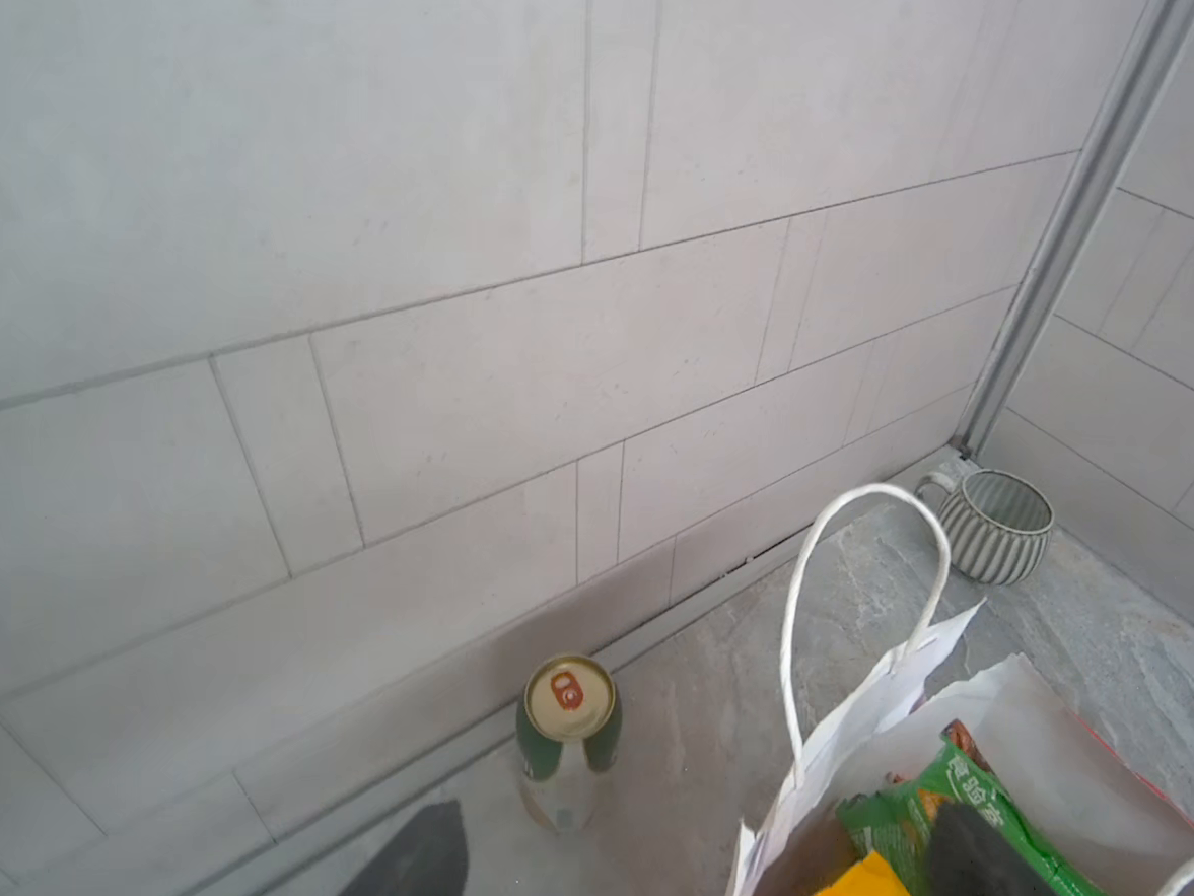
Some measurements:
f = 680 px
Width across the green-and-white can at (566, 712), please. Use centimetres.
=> 6.0 centimeters
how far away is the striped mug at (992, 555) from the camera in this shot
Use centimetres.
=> 65.0 centimeters
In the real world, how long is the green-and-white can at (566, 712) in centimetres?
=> 11.4 centimeters
